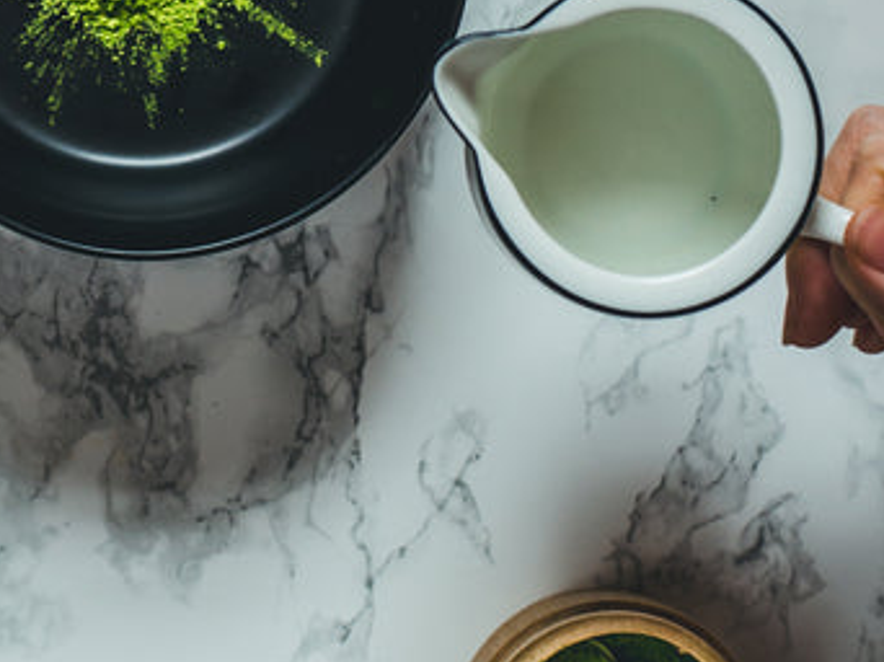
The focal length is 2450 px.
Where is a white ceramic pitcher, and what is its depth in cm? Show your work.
Pixel: (642, 138)
Edges: (435, 76), (843, 213)
Size in the image = √((843 - 435)² + (213 - 76)²) = 430 px
True size ≈ 8.0 cm
Distance = focal length · true size / size in the image = 2450 · 8.0 / 430 = 45.6 cm
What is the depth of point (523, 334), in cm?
50.0
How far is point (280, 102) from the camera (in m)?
0.495
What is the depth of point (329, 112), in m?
0.491
